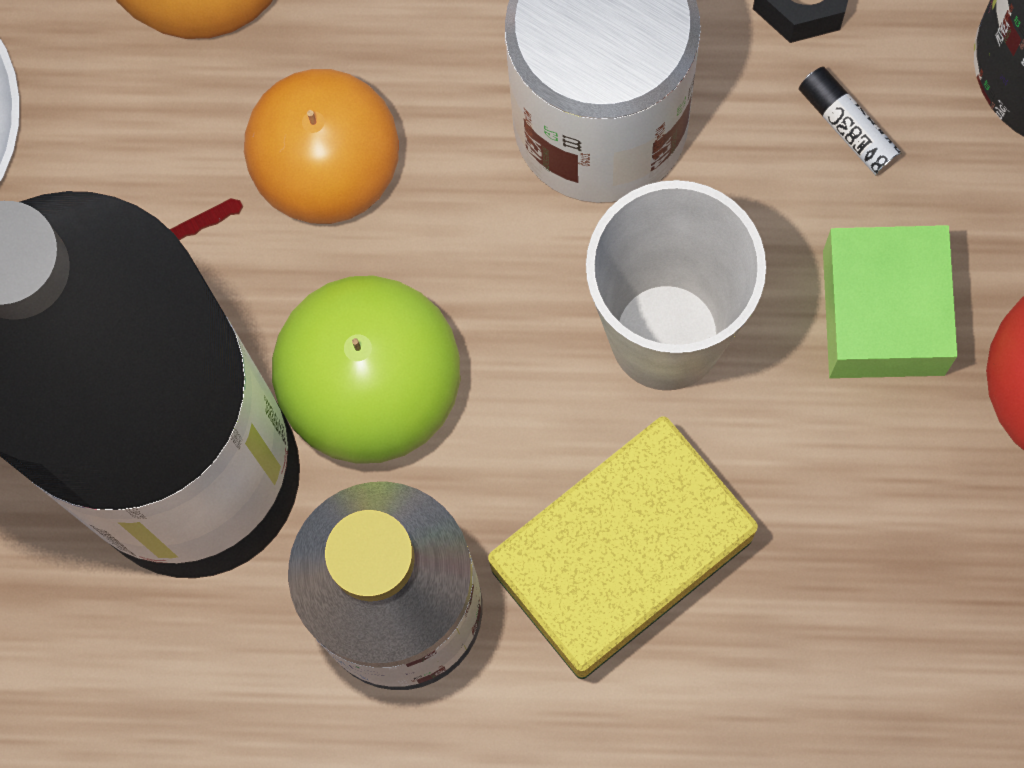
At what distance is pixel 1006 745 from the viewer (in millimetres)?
890

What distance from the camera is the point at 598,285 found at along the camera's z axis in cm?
84.8

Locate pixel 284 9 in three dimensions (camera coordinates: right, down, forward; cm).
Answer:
(-9.8, -16.2, 97.3)

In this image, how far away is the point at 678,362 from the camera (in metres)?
0.852

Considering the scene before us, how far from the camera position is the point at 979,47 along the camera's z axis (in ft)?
3.076

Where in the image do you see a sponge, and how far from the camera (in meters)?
[622,547], 0.880 meters

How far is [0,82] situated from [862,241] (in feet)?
1.195

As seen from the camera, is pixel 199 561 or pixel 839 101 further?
pixel 839 101

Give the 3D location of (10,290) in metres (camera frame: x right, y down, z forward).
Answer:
(-0.138, -0.026, 0.622)

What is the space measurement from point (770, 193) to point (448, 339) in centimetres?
15.9

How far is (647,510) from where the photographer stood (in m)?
0.883

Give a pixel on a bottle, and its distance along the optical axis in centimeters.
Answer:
(135, 389), 67.9 centimeters

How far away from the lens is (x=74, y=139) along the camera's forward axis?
96.3cm

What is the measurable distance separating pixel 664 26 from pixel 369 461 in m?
0.205

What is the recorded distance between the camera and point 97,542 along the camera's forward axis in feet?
3.022

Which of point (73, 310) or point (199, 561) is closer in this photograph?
point (73, 310)

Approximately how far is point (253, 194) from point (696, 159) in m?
0.188

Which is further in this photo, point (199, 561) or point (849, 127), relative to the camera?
point (849, 127)

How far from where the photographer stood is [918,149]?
3.115 ft
